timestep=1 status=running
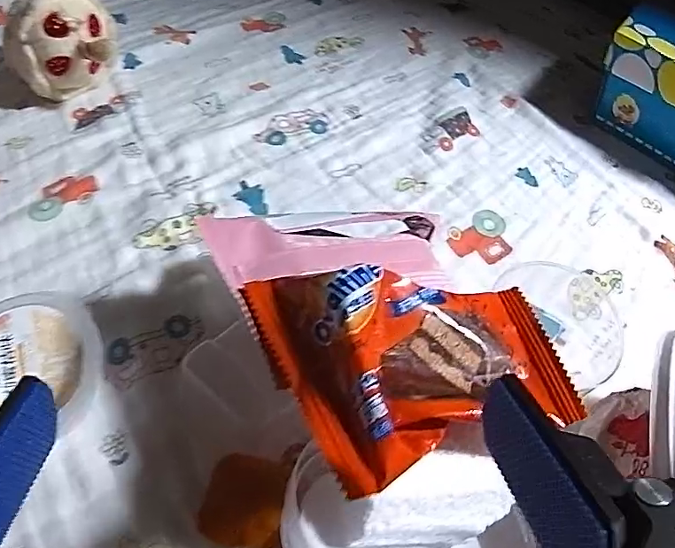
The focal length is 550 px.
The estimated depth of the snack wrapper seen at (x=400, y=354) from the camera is 6.8 inches.
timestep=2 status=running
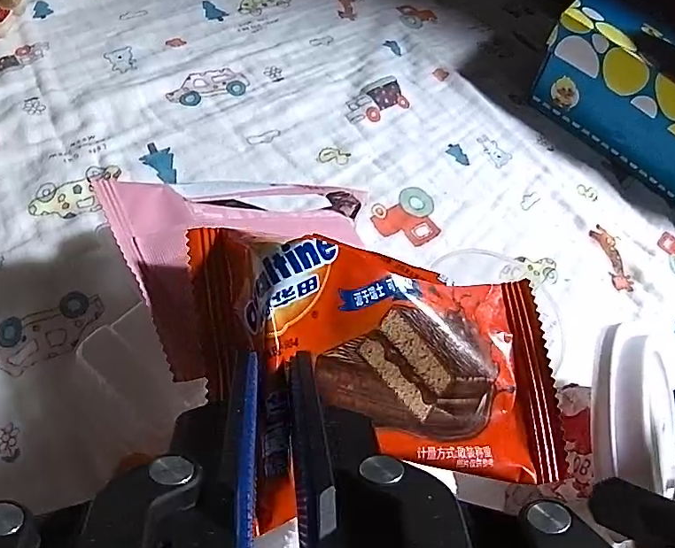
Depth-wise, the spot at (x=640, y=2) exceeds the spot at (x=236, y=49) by 2.3 inches.
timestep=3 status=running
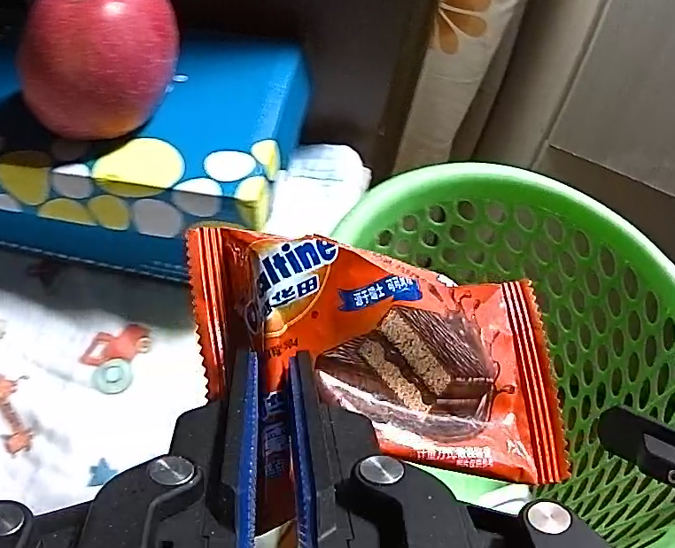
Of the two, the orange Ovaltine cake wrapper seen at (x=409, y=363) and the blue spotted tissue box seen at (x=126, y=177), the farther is the blue spotted tissue box.
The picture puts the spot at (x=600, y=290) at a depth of 14.3 inches.
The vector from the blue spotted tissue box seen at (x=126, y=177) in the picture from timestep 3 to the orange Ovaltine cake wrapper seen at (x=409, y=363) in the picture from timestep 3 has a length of 6.7 inches.
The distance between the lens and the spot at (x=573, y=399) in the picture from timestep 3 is 15.8 inches.
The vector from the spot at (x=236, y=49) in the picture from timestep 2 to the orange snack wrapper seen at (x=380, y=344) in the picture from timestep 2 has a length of 10.8 inches.
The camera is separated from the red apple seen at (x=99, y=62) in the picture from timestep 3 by 8.3 inches.
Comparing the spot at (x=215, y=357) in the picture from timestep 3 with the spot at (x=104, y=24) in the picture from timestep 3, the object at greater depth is the spot at (x=104, y=24) in the picture from timestep 3.
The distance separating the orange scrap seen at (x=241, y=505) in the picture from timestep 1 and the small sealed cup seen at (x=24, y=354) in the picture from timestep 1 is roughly 4.4 inches.
